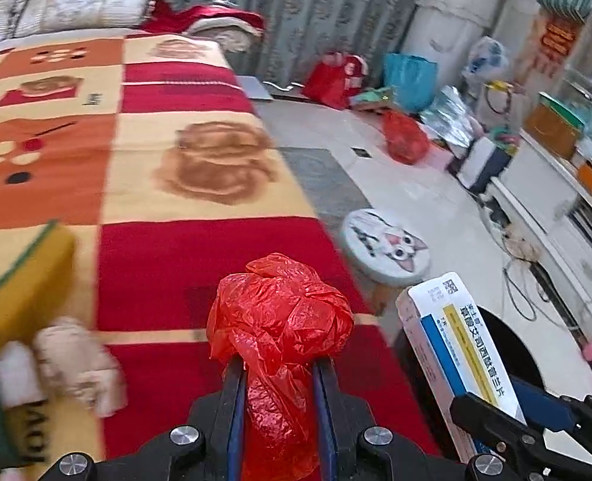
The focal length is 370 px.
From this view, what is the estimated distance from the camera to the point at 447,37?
6.186 ft

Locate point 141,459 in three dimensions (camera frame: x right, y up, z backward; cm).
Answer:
(-3.2, -4.4, -6.0)

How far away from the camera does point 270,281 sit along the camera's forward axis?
132 millimetres

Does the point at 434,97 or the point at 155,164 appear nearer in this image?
the point at 155,164

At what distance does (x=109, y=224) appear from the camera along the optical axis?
0.319 metres

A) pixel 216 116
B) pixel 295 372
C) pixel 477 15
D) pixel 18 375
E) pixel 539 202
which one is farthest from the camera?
pixel 477 15

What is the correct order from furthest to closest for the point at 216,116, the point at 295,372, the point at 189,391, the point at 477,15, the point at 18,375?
the point at 477,15 → the point at 216,116 → the point at 189,391 → the point at 18,375 → the point at 295,372

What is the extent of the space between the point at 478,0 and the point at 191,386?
2.473 m

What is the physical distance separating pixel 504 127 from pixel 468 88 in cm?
38.9

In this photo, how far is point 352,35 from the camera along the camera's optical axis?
2.107 m

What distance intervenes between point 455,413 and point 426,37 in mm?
2396

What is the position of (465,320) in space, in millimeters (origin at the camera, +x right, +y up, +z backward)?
(95, -43, -187)

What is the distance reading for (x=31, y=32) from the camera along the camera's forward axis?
107.7 cm

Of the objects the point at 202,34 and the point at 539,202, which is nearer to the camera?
the point at 202,34

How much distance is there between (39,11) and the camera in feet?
3.529

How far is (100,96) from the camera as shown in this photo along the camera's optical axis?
0.523 meters

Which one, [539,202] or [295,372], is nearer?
[295,372]

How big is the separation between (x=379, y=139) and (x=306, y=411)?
1999 millimetres

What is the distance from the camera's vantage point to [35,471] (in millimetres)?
150

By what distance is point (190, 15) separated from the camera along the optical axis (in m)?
1.256

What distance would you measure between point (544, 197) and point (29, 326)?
1825mm

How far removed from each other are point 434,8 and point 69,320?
2411 mm

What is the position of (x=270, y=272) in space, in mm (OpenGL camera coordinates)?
(-10, -12, -140)
